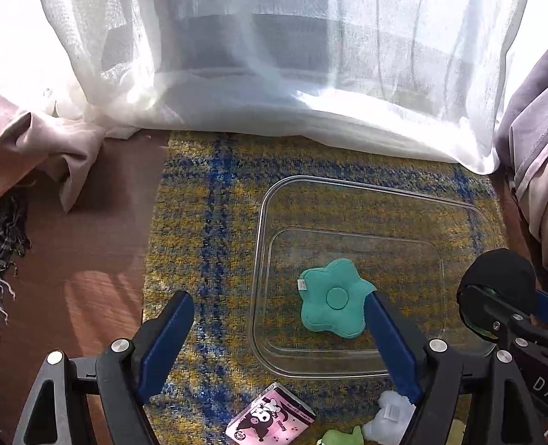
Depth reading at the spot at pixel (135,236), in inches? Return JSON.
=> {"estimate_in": 10.4}
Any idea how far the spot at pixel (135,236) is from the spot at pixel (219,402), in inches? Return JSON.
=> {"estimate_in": 8.0}
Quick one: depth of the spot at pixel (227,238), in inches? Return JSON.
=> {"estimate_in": 10.7}
